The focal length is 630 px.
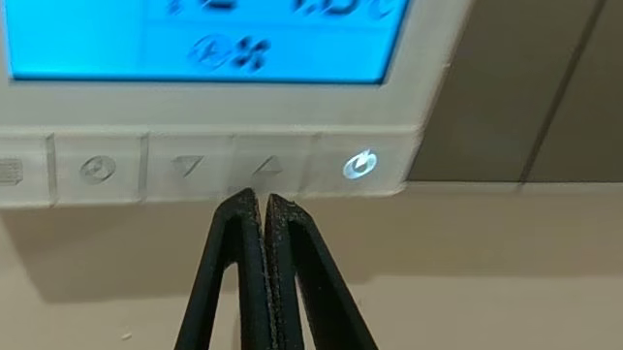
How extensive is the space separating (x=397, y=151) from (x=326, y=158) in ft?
0.048

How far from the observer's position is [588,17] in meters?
0.127

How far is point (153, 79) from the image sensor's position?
0.103m

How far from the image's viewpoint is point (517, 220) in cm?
17.8

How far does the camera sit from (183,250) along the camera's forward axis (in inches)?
5.83

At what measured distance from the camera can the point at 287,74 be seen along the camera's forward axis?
0.110 metres

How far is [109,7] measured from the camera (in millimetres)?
94

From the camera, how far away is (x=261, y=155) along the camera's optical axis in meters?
0.117

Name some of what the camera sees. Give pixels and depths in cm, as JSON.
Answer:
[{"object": "up-arrow button", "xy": [270, 164], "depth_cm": 11.9}, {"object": "buttons", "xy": [190, 166], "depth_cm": 11.4}]

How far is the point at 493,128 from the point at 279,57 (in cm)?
5.0

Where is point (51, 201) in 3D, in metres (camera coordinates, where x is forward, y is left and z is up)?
(0.108, 0.047, -0.004)

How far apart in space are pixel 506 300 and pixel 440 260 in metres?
0.034

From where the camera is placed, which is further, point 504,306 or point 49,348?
point 504,306

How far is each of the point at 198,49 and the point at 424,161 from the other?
0.054 m

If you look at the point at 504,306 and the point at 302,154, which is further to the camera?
the point at 504,306

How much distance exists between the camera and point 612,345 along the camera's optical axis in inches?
9.17

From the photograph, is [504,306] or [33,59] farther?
[504,306]

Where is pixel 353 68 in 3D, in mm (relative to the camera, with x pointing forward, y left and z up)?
(114, -7, 18)
